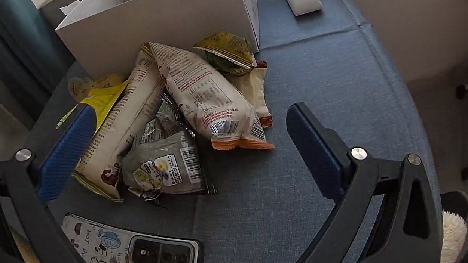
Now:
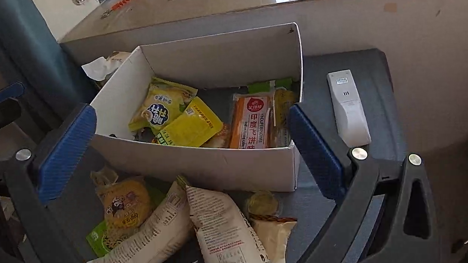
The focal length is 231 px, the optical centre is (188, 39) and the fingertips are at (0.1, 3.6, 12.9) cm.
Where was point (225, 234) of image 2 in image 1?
[193, 70]
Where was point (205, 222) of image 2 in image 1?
[172, 66]
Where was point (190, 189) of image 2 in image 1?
[154, 45]
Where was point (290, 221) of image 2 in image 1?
[260, 68]
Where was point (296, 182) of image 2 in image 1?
[258, 40]
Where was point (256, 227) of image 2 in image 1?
[226, 77]
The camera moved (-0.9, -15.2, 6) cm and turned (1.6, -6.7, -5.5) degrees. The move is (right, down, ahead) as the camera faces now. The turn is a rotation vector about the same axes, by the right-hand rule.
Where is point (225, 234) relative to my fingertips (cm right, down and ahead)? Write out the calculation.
Match in image 1: (193, 70)
Lens distortion: too large to triangulate
Depth by eye ≈ 16.3 cm
Right of the camera ≈ 3.6 cm
Down from the camera ≈ 19.0 cm
From the fingertips = (right, down, depth) - fingertips = (3.6, 19.0, 16.3) - (0.1, 3.6, 12.9) = (3.5, 15.4, 3.4) cm
Between the fingers? no
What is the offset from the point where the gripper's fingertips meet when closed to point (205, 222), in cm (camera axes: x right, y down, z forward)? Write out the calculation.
Match in image 1: (172, 66)
Lens distortion: too large to triangulate
Depth by eye ≈ 17.9 cm
Right of the camera ≈ 1.7 cm
Down from the camera ≈ 18.6 cm
From the fingertips = (right, down, depth) - fingertips = (1.7, 18.6, 17.9) - (0.1, 3.6, 12.9) = (1.6, 15.0, 5.0) cm
Between the fingers? no
